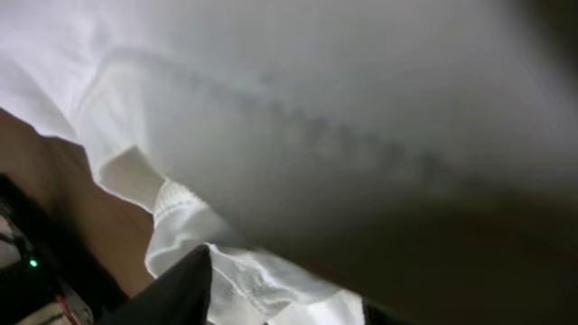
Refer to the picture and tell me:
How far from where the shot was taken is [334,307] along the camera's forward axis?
12.9 cm

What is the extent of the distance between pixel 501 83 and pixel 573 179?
31 millimetres

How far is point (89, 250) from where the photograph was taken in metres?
0.322

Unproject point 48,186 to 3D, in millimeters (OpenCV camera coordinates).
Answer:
(-269, 28, 328)

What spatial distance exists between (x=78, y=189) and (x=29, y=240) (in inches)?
5.99

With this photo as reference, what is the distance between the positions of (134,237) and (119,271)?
0.254 feet

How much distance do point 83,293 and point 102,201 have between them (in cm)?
12.7

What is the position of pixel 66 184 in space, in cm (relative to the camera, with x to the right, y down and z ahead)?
(-22.0, 2.3, 29.1)

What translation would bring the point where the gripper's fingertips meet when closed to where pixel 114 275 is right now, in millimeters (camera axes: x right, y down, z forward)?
(-180, 85, 210)

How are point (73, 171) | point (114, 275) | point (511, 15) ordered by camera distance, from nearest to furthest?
point (511, 15), point (73, 171), point (114, 275)

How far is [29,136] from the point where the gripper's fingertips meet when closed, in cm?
34.8

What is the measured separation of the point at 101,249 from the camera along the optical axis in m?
0.298

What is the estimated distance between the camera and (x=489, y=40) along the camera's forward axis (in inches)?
2.95

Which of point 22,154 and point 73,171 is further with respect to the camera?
point 22,154

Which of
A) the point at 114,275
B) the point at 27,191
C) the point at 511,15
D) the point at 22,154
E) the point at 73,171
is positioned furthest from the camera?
the point at 27,191

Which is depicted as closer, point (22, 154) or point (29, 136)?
point (29, 136)

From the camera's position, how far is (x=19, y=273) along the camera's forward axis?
1.099ft

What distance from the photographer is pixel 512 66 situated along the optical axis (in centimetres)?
7.5

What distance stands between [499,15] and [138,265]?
0.948ft

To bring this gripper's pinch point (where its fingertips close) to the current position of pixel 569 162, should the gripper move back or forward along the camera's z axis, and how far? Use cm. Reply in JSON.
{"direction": "back", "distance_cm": 2.0}

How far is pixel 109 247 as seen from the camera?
28.2cm

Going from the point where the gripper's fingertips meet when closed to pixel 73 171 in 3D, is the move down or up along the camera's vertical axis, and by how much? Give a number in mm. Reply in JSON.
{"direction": "up", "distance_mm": 25}

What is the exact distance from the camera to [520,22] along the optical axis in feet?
0.232

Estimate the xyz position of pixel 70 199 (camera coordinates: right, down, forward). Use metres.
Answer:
(-0.222, 0.039, 0.299)

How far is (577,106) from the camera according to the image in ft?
0.232
